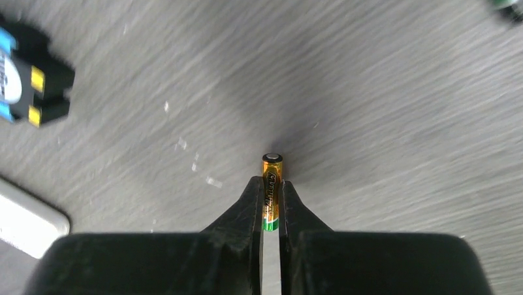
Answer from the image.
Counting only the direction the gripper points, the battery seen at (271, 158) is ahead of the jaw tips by 0.3 inches.
